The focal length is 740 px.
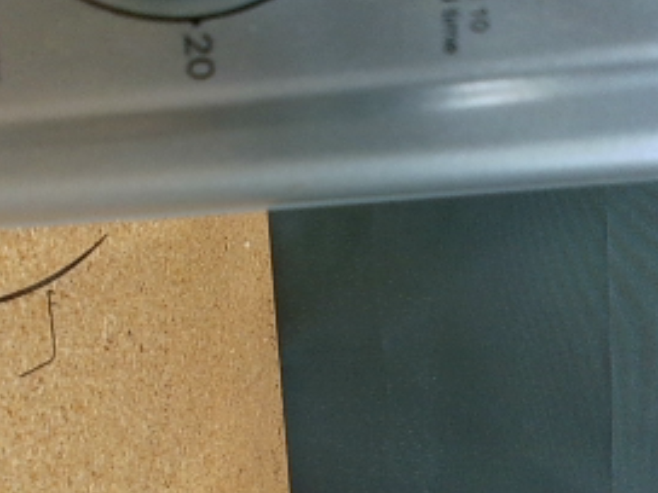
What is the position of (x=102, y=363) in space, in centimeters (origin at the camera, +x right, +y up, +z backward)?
(-8.1, -4.2, -26.6)

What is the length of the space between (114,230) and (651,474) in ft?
1.06

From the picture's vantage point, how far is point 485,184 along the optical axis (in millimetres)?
71

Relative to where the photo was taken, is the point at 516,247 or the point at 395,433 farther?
the point at 395,433

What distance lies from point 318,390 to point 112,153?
40.2 centimetres

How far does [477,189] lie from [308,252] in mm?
381

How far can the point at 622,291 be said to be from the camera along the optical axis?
1.328 feet

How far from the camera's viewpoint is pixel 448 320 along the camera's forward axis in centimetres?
43.4

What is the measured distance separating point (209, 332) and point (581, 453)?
22.5 cm

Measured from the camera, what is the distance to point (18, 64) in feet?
0.24

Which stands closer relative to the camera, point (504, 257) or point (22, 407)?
point (22, 407)

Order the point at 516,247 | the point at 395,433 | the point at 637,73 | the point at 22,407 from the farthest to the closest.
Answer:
the point at 395,433, the point at 516,247, the point at 22,407, the point at 637,73

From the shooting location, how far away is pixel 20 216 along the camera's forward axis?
79mm

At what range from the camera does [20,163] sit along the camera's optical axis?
0.07 metres

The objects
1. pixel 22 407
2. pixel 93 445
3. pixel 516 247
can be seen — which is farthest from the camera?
pixel 516 247

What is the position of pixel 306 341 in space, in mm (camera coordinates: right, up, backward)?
(-14, -59, -460)

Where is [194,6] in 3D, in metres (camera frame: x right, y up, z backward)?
(-0.013, 0.023, -0.070)

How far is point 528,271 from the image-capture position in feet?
1.37

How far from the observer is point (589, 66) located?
0.07 m

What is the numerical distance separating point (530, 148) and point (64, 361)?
210 millimetres

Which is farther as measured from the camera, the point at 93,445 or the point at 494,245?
the point at 494,245

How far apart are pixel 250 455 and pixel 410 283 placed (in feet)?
0.44

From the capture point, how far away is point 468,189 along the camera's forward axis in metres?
0.07
